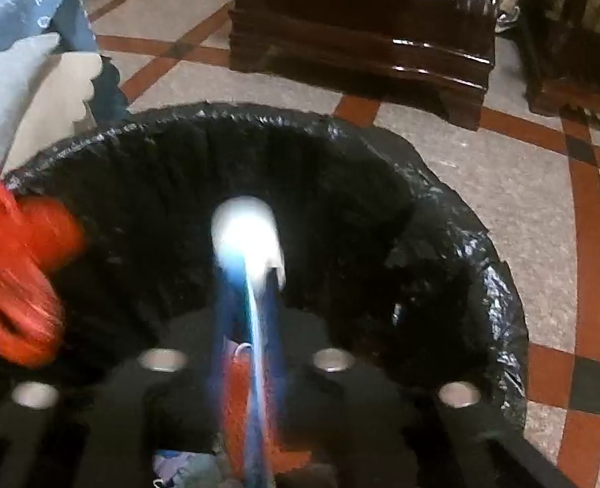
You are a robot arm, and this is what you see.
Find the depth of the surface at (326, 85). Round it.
It's roughly 117 centimeters from the lens.

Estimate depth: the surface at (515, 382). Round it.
Roughly 16 centimeters.

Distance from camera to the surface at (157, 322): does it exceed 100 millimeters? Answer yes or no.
Yes.

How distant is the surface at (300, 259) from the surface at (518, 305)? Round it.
roughly 17 centimeters

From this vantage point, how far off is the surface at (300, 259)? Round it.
I'd estimate 31 centimeters.

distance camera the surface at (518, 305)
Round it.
Approximately 18 centimeters.

